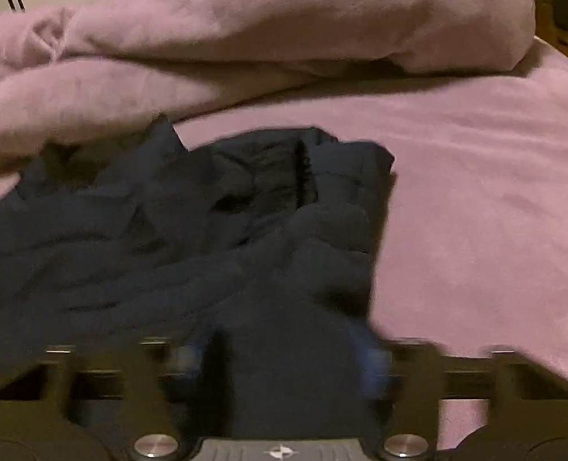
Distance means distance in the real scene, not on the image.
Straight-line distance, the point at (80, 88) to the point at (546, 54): 607 millimetres.
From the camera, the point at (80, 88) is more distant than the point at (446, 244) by 225 millimetres.
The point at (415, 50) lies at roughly 408 millimetres from the camera.
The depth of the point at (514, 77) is 397 millimetres.
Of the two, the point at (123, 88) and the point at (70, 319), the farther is the point at (123, 88).
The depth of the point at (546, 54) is 439 millimetres.
